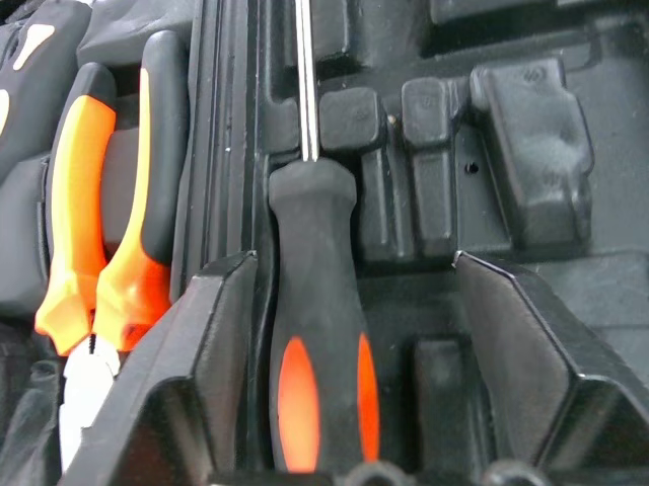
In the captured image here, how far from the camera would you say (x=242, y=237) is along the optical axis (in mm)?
104

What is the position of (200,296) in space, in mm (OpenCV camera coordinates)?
(-25, 10, 78)

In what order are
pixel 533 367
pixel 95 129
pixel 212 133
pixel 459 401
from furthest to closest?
pixel 95 129 → pixel 212 133 → pixel 459 401 → pixel 533 367

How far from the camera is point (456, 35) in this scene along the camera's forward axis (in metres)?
0.119

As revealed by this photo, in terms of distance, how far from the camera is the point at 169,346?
0.211ft

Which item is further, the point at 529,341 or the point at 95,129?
the point at 95,129

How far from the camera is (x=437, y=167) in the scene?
10.4 centimetres

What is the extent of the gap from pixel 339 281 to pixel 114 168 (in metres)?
0.088

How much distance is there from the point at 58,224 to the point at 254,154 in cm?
6.5

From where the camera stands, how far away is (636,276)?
9.7 centimetres

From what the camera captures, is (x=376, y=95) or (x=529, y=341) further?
(x=376, y=95)

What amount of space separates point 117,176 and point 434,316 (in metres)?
0.108

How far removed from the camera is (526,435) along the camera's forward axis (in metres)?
0.071

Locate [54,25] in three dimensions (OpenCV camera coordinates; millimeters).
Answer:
(-106, -86, 153)

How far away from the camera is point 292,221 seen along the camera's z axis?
0.342 feet

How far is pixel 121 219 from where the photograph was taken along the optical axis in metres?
0.124

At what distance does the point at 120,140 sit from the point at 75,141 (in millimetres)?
14

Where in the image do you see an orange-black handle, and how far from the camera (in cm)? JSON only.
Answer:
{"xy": [310, 335], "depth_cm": 9.1}
